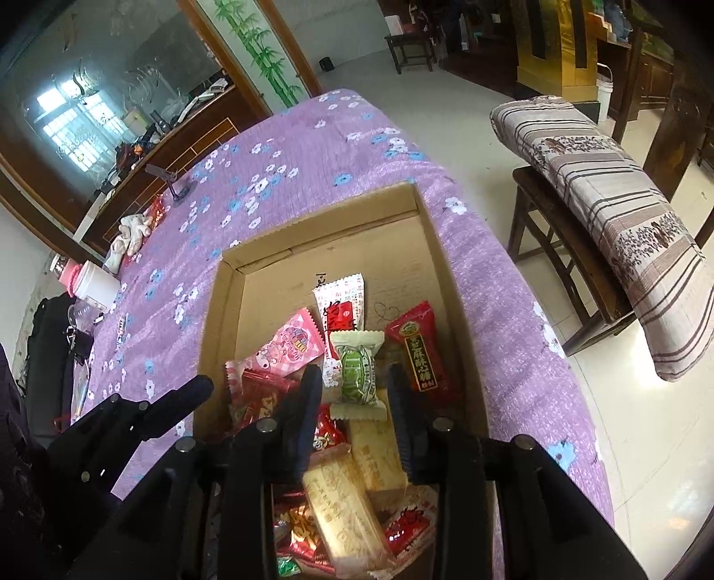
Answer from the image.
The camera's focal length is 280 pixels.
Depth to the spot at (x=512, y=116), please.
48.1cm.
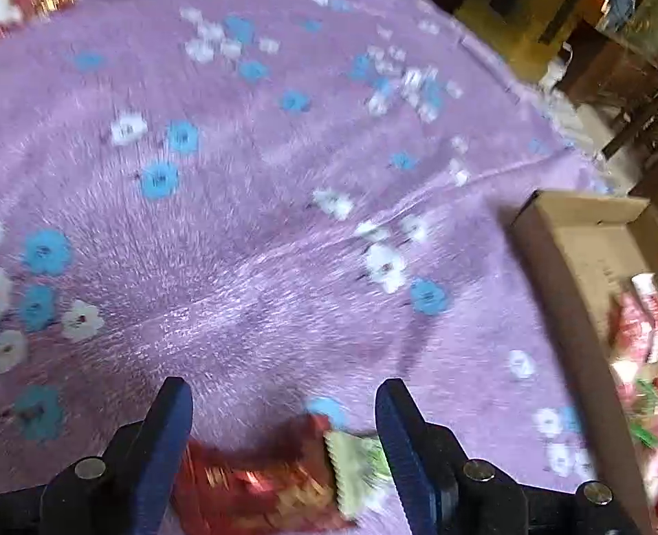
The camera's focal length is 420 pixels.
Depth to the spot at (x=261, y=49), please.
30.6cm.
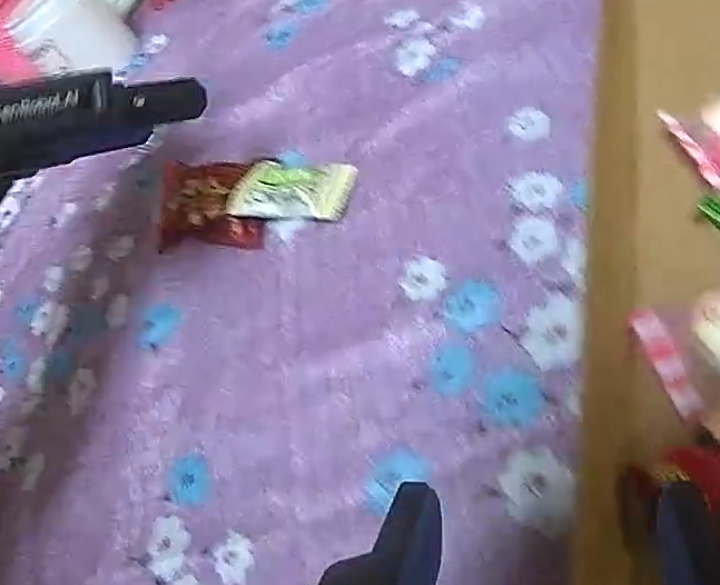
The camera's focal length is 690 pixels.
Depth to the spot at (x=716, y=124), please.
21.5cm.
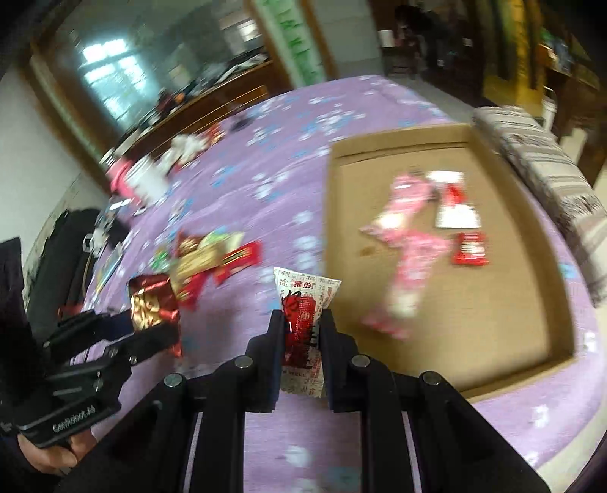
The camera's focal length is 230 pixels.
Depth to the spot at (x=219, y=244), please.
27.5cm.
